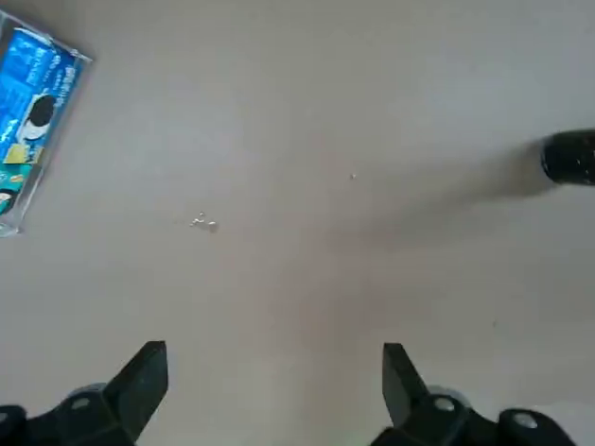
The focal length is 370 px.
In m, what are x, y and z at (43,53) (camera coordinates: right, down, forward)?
(-0.345, -0.231, 0.497)

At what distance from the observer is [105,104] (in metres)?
0.573

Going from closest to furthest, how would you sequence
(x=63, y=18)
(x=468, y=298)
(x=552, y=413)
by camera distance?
(x=63, y=18) → (x=468, y=298) → (x=552, y=413)

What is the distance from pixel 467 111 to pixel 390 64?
0.146 metres

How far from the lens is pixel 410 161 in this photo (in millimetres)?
599

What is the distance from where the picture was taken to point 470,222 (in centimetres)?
61.8

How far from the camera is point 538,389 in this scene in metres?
0.676

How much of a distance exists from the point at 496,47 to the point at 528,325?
1.566 feet

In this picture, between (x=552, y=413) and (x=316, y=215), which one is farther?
(x=552, y=413)

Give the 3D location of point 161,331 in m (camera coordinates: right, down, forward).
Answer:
(-0.240, 0.191, 0.640)

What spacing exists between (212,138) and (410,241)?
36.7 cm

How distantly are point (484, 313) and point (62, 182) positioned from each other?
0.751 meters

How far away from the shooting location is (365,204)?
60.9 centimetres

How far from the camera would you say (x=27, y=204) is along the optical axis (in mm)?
597

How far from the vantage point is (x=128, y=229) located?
608mm

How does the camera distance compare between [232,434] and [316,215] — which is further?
[232,434]

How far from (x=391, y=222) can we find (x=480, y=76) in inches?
10.56

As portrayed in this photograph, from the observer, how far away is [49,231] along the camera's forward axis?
60.6 cm

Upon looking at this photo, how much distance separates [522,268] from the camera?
0.634 meters

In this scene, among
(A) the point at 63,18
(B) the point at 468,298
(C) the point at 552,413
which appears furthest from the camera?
(C) the point at 552,413

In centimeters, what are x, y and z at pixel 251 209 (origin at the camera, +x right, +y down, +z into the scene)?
(-7.6, -2.2, 60.6)

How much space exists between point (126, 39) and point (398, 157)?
0.460 metres
